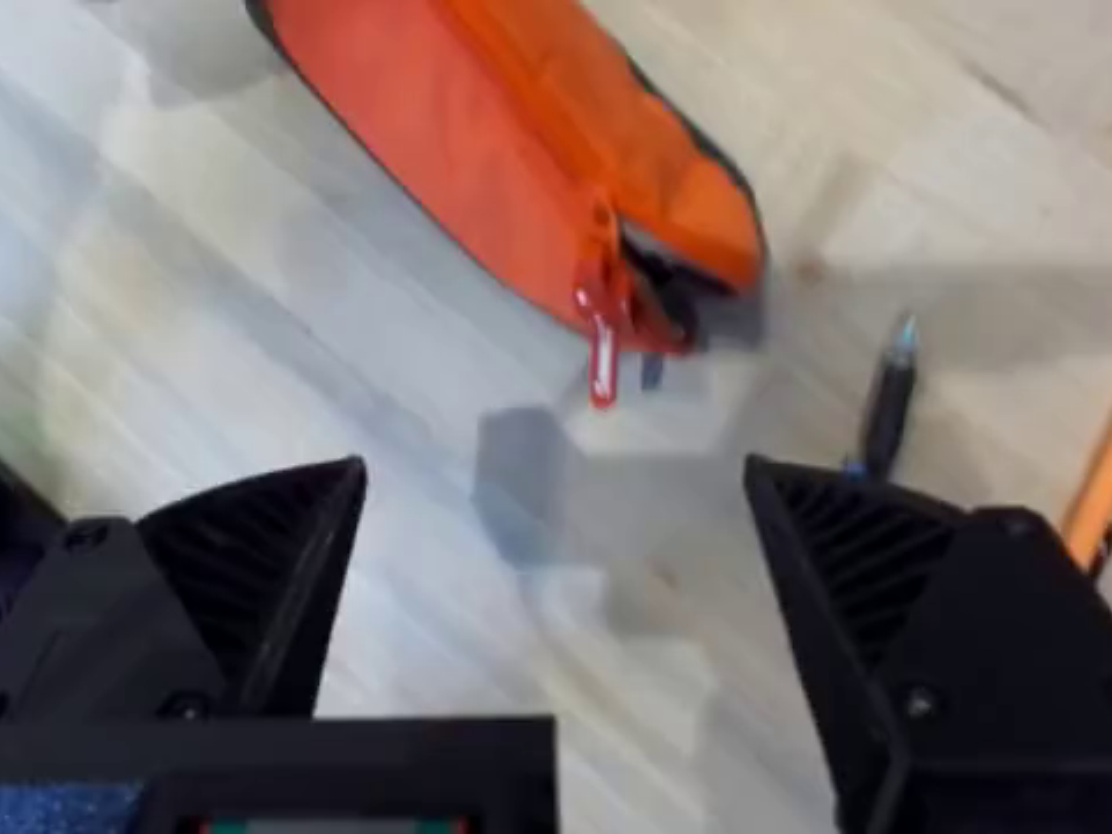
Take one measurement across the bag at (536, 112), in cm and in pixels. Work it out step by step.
True size ≈ 8.2 cm
Opposite edges: (428, 210), (616, 41)
Apparent size = √((616 - 428)² + (210 - 41)²) = 253 px
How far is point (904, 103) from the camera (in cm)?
30.0
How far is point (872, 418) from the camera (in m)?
0.31
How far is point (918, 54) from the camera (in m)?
0.30
